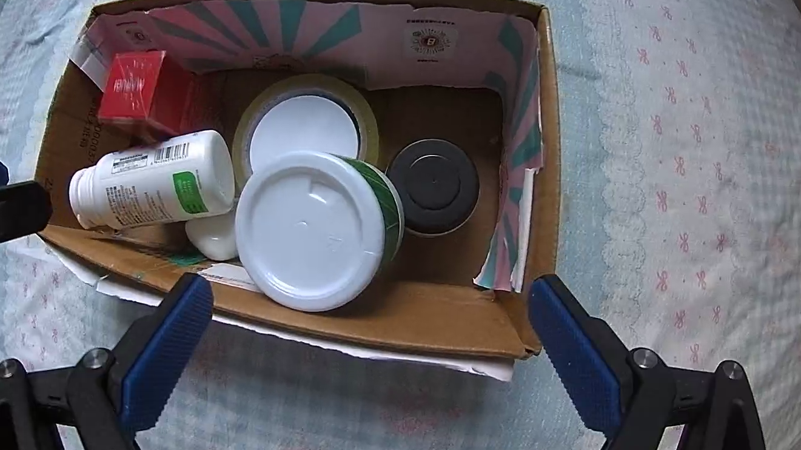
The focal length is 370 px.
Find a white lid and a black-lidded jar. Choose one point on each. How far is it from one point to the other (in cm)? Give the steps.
White lid: at (316, 227), depth ≈ 14.9 cm
Black-lidded jar: at (433, 185), depth ≈ 19.5 cm
Difference across the image ≈ 5.7 cm
Depth difference = 19.5 - 14.9 = 4.6 cm
Total distance = √(difference across the image² + depth difference²) = √(5.7² + 4.6²) = 7.3 cm
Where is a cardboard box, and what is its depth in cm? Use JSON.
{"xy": [550, 141], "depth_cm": 14.5}
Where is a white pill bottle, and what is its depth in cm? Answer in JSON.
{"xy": [155, 185], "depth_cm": 17.6}
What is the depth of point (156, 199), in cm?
17.8
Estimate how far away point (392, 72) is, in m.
0.23
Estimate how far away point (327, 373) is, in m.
0.22
